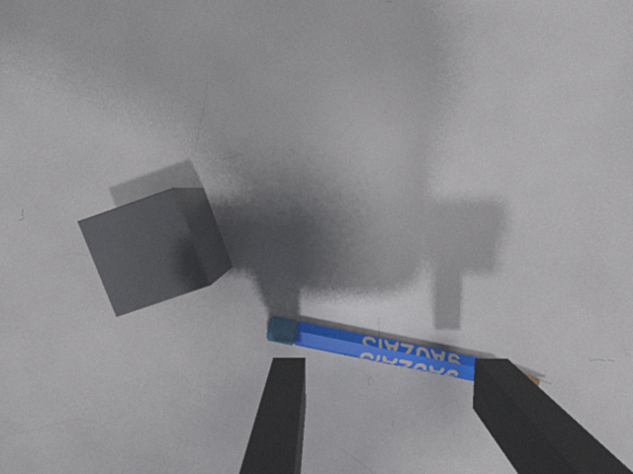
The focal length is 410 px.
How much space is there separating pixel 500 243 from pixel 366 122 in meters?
0.064

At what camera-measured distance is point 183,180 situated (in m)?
0.145

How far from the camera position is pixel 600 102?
0.457 feet

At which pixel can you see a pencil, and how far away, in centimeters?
(374, 349), 14.2 centimeters

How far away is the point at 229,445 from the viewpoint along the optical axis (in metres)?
0.157

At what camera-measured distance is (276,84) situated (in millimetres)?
141

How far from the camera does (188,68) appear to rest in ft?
0.462

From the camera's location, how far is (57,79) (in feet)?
0.466

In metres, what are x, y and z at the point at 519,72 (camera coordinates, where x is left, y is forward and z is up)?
(-0.069, 0.139, 0.056)

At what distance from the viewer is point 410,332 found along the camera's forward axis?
15.0 cm

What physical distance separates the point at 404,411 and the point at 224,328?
0.243ft

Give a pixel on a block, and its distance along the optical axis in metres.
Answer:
(156, 248), 0.118 metres

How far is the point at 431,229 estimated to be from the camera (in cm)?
14.5

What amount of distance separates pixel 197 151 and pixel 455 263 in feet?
0.327

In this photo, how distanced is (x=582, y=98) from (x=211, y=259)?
135 mm

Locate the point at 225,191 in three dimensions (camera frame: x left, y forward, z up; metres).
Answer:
(0.032, 0.145, 0.016)
